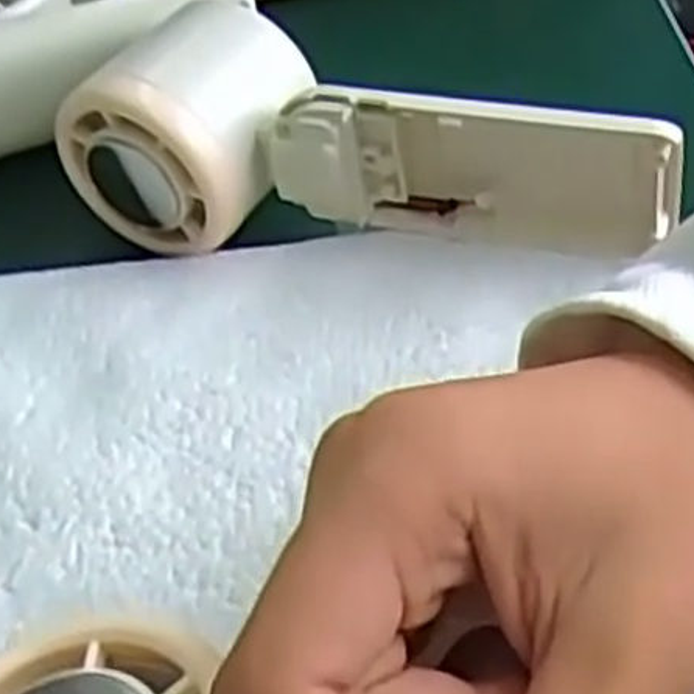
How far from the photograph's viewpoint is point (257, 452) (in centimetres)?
29.7

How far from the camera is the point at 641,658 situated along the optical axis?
189 mm

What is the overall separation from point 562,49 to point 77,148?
0.209 m

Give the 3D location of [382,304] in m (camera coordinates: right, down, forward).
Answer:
(0.009, -0.011, 0.325)

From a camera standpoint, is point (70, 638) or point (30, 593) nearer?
point (70, 638)

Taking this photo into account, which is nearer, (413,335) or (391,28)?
(413,335)

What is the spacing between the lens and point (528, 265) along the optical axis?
0.327 meters

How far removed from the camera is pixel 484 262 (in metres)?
0.330

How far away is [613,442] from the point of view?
20.3 cm

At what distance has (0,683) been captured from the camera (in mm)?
208

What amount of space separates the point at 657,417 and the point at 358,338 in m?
0.121

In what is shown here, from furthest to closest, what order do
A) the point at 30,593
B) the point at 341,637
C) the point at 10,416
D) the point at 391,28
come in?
the point at 391,28 → the point at 10,416 → the point at 30,593 → the point at 341,637

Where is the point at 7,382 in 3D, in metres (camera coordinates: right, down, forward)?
(-0.085, 0.008, 0.320)

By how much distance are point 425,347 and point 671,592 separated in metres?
0.129

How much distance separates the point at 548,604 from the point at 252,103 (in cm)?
20.6

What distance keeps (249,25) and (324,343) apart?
0.096 meters

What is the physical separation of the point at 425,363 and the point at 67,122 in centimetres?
11.8

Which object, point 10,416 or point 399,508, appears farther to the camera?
point 10,416

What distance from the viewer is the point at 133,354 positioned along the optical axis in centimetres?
32.0

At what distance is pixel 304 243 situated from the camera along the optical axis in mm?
345

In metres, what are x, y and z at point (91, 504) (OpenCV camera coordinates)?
(-0.058, 0.036, 0.292)

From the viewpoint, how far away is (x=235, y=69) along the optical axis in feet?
1.154

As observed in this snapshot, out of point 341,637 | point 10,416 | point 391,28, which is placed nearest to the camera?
point 341,637
